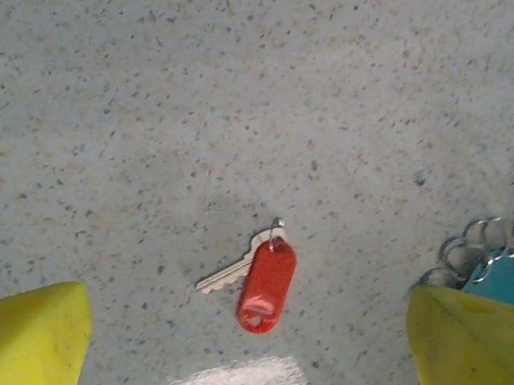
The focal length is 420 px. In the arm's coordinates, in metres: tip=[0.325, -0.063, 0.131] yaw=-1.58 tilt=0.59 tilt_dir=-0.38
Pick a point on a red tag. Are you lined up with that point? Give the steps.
Red tag: pixel (267, 283)
Spot straight below the gripper: (192, 236)
Offset right in the image ≈ 0.038 m
Offset up in the image ≈ -0.025 m
Image right, in the arm's axes = (cos(yaw), sin(yaw)) = (cos(-1.58), sin(-1.58)) = (-0.009, -1.000)
Image up, in the arm's axes = (-sin(yaw), cos(yaw)) = (1.000, -0.009)
Move = offset right · image right + offset up · image up = 0.038 · (-0.009, -1.000) + (-0.025) · (1.000, -0.009) = (-0.025, -0.038) m
Target = tip + move = (0.325, -0.063) + (-0.025, -0.038) = (0.300, -0.101) m
Length of the move = √((-0.025)² + (-0.038)²) = 0.045 m
Lined up (within 0.02 m)? 0.045 ≥ 0.02, so no
